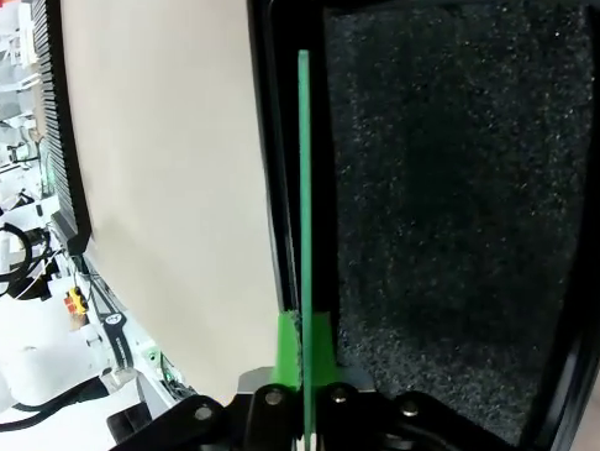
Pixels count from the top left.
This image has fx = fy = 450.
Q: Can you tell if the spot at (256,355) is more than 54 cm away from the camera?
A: no
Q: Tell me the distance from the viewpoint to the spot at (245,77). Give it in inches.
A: 9 in, roughly.
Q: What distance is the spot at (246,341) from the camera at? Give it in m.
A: The depth is 0.32 m.
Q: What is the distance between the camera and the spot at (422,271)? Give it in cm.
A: 15 cm.
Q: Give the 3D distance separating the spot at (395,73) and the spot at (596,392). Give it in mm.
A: Looks like 126 mm.
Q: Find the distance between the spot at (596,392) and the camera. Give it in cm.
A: It's 12 cm away.
